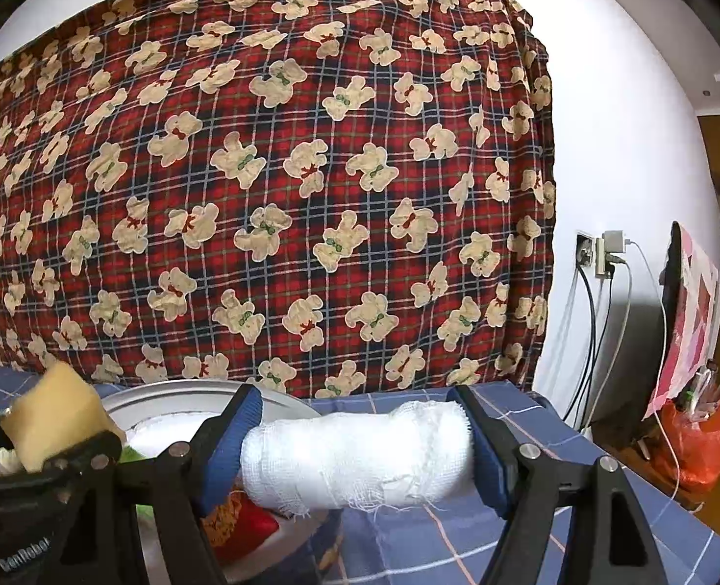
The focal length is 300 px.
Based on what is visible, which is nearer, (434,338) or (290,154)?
(290,154)

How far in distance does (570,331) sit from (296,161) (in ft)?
2.100

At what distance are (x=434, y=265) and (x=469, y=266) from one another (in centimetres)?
7.6

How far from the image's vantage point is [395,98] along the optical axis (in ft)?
1.273

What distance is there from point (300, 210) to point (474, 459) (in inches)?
14.22

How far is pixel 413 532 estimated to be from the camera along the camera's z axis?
18.9cm

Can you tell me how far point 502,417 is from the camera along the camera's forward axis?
375 mm

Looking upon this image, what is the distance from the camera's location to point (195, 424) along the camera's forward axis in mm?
290

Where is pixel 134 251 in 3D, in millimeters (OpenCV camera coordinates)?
(-301, -60, 317)

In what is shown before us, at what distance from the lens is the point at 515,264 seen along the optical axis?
475mm

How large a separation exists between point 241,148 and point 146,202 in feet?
0.475

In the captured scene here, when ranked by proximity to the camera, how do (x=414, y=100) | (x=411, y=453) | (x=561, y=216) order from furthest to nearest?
(x=561, y=216) > (x=414, y=100) > (x=411, y=453)

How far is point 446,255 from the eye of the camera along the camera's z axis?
43.8cm

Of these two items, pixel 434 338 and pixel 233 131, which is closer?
pixel 233 131

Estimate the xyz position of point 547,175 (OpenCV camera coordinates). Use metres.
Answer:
(0.337, -0.215, 0.436)

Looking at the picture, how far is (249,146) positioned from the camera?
1.126 ft

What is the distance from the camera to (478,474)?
0.076 meters

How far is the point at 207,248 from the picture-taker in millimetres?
352

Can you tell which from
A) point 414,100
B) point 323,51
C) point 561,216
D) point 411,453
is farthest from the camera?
point 561,216

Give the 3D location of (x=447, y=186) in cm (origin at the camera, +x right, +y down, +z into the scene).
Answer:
(12.9, -15.7, 41.2)

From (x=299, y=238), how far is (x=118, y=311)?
28.5 cm

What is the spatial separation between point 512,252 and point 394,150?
0.265 m

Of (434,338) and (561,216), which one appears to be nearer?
(434,338)
